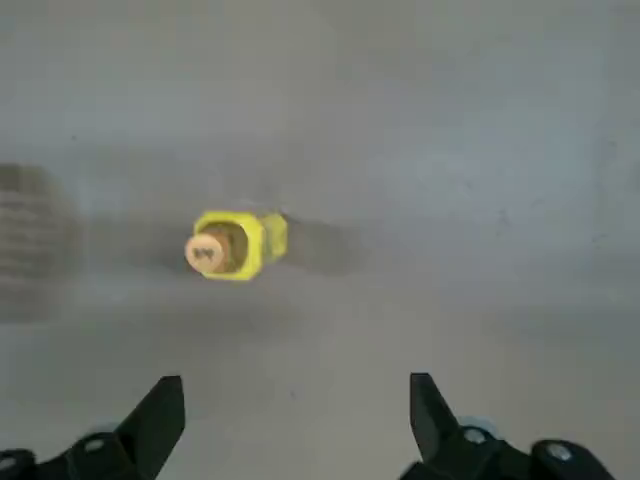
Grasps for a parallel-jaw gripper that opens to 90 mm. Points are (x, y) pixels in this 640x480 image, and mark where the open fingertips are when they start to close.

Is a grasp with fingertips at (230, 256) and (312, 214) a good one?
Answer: No

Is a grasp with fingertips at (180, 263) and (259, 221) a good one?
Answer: Yes

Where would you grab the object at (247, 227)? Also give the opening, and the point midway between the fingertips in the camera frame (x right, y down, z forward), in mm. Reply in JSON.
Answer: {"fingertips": [[224, 291], [225, 209]], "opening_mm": 67, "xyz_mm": [-79, 8, 317]}

